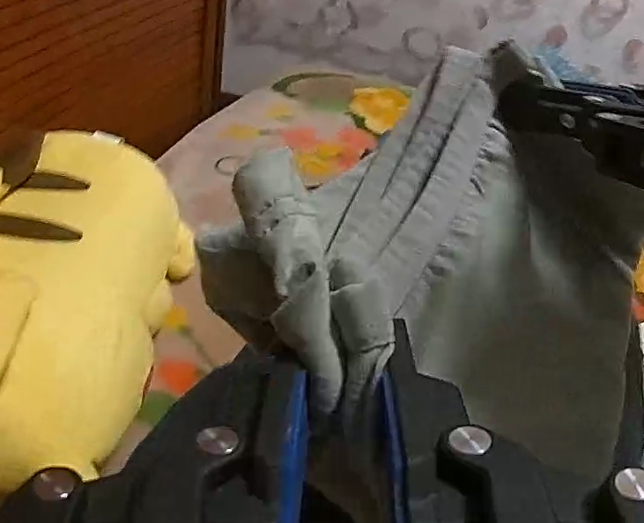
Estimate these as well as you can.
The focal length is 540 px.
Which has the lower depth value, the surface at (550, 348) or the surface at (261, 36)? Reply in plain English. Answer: The surface at (550, 348), I think.
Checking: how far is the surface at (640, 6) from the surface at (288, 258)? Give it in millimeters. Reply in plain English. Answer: Looks like 1981 millimeters.
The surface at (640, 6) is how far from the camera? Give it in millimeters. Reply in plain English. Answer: It's about 1497 millimeters away.
